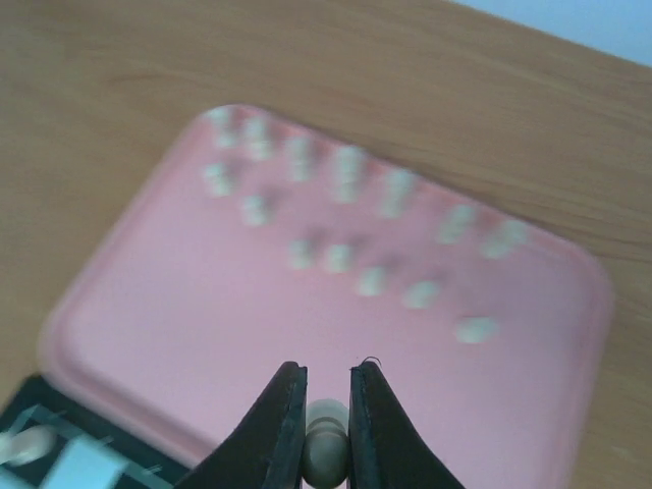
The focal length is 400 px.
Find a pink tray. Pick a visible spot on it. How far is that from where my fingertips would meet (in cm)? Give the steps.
Where the fingertips would meet: pixel (330, 385), depth ≈ 9.5 cm
Pink tray: pixel (188, 308), depth ≈ 25.8 cm
Forward = object depth − fingertip depth = 25.8 − 9.5 = 16.3 cm
Right of the fingertips ≈ -9.0 cm
Down from the fingertips ≈ 0.8 cm
Total distance = √(forward² + right² + down²) = √(16.3² + (-9.0)² + 0.8²) = 18.6 cm
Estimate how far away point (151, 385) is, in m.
0.241
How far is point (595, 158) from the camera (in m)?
0.302
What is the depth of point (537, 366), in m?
0.246
